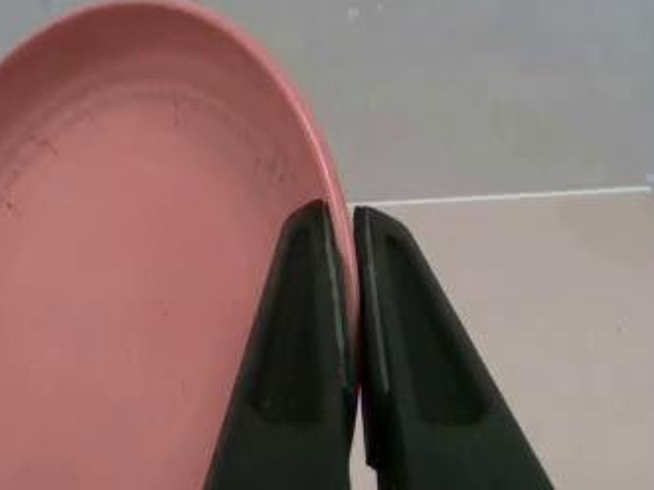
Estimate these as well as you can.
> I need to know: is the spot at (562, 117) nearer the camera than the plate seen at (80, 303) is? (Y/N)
N
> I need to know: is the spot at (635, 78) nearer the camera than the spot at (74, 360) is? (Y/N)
N
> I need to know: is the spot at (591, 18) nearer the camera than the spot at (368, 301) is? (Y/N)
N
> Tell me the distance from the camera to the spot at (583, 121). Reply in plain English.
The distance between the lens and the spot at (583, 121) is 63.4 centimeters.
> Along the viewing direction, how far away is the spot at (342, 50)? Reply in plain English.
In camera coordinates, the spot at (342, 50) has a depth of 64.4 centimeters.
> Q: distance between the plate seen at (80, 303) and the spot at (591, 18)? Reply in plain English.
The distance of the plate seen at (80, 303) from the spot at (591, 18) is about 55.7 centimeters.
